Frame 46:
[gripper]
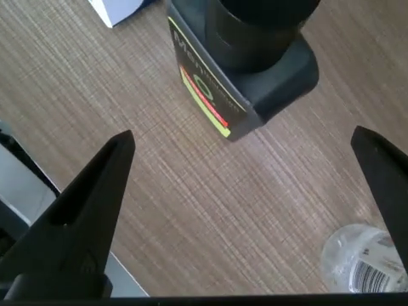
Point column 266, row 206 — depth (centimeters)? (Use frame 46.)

Roughly 21.0 centimeters

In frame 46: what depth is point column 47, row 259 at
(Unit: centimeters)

Roughly 7.1 centimeters

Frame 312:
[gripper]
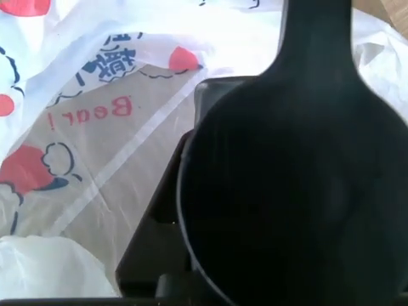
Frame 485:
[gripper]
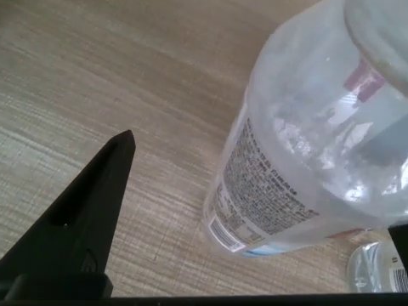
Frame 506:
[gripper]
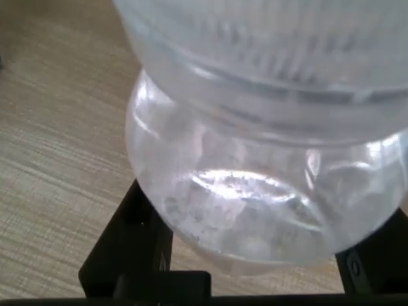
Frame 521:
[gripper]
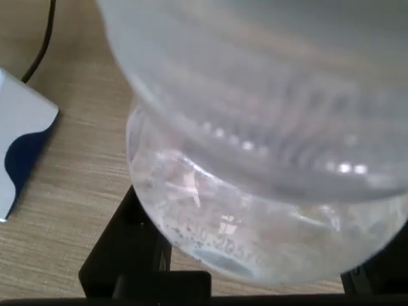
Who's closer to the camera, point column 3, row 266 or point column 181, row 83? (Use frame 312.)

Point column 3, row 266

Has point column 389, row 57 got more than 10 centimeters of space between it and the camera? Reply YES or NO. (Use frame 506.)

YES

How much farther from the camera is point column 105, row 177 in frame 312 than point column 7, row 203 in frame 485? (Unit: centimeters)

3.6 centimeters

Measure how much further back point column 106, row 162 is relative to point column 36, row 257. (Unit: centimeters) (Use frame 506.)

Roughly 3.2 centimeters

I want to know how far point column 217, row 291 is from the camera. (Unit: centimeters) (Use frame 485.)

Roughly 19.1 centimeters

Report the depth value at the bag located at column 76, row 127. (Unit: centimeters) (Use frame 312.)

Roughly 22.4 centimeters

